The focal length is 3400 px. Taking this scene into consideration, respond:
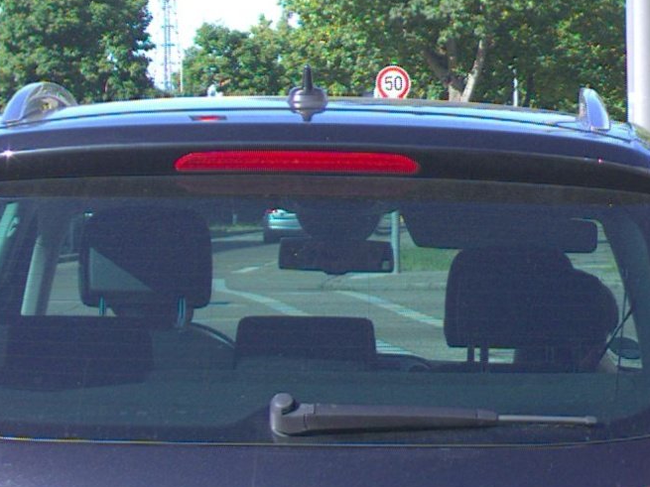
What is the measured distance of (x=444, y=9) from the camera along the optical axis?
2664 inches

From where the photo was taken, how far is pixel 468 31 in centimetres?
6960

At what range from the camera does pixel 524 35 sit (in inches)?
2700

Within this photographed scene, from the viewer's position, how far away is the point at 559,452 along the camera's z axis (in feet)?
15.6

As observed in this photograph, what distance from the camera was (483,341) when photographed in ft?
15.8

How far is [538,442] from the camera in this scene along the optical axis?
15.5 ft

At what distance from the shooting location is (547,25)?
229 ft
